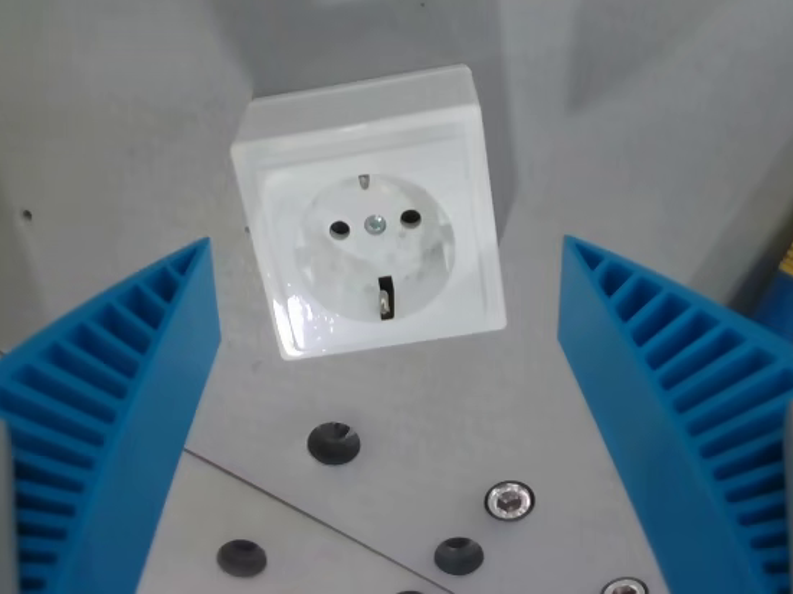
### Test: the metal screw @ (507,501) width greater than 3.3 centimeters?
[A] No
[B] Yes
[A]

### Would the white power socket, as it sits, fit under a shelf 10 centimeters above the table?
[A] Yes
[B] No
[A]

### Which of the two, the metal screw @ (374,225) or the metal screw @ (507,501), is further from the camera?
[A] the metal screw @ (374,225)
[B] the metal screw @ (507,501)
[B]

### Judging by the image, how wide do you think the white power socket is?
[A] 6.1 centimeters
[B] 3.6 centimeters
[A]

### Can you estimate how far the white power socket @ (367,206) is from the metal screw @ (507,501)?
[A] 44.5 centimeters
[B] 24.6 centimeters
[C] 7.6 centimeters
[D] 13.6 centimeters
[D]

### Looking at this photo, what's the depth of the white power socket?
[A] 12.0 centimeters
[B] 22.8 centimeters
[B]

